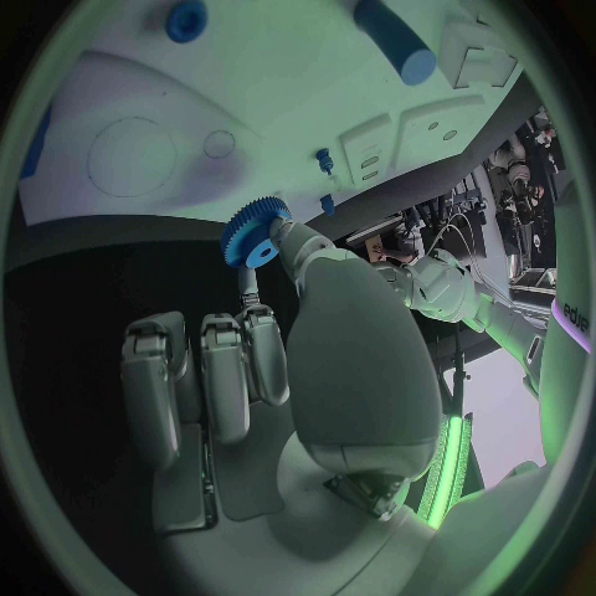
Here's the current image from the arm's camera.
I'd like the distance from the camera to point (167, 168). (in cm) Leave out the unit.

8.9

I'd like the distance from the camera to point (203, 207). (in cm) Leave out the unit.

15.7

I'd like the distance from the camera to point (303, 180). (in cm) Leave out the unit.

18.9

